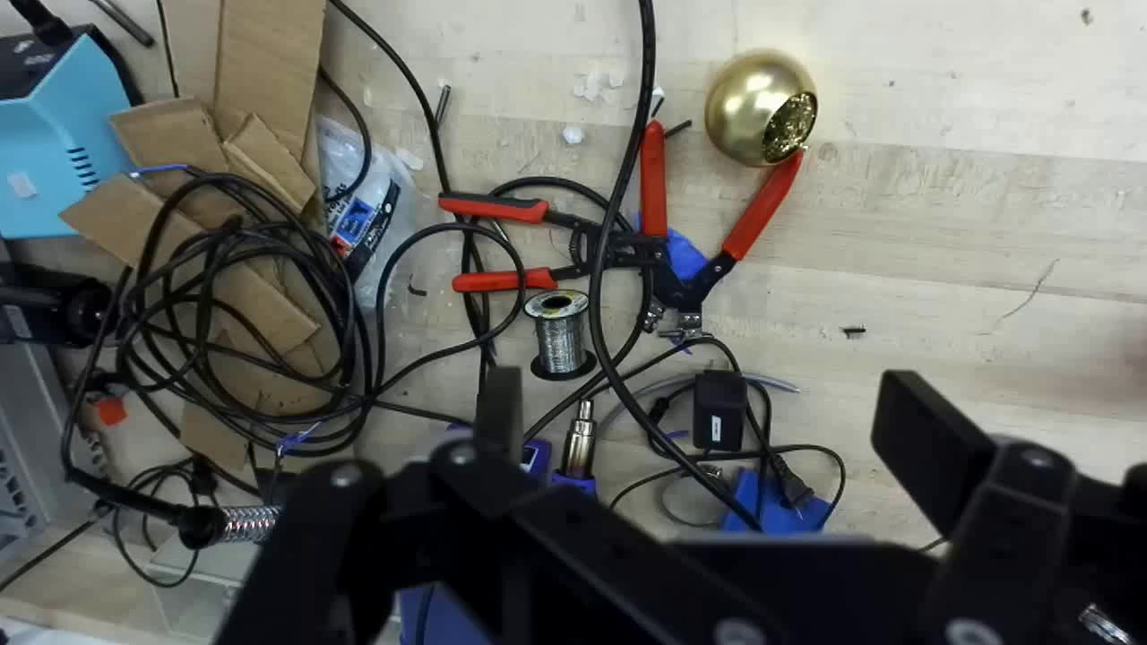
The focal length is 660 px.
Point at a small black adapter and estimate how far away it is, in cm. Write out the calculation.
Location: (720, 407)
Edges: (693, 410), (747, 413)
Size in the image = √((747 − 693)² + (413 − 410)²) = 54 px
Real size ≈ 4.0 cm
Distance from the camera = focal length × real size ÷ size in the image = 660 × 4.0 ÷ 54 = 48.9 cm
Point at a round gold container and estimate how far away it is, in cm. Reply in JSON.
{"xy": [748, 98], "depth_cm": 37.9}
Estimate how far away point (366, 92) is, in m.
0.488
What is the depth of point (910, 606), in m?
0.084
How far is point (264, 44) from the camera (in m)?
0.464
